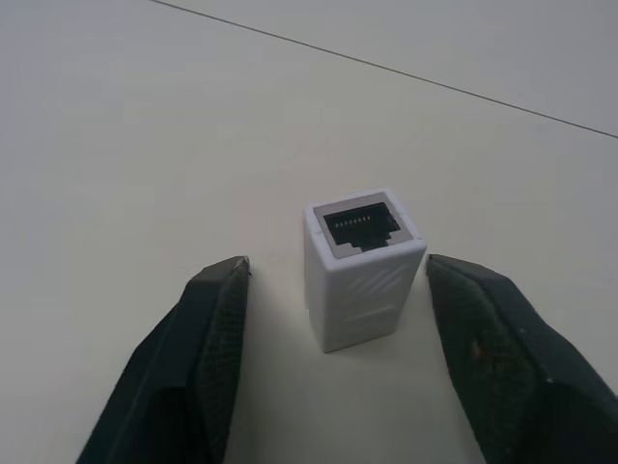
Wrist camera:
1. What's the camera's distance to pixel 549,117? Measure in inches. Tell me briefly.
The distance from the camera to pixel 549,117 is 5.9 in.
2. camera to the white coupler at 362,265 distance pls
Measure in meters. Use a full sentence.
The camera sees the white coupler at 362,265 at a depth of 0.077 m.
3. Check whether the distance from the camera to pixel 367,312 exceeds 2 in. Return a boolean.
True
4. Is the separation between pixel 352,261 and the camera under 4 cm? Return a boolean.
False
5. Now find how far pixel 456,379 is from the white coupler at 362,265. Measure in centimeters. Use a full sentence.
The direct distance between the white coupler at 362,265 and pixel 456,379 works out to 3.3 cm.
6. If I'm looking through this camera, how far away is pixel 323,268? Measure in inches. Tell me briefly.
Along the camera's viewing axis, pixel 323,268 is 3.0 in out.
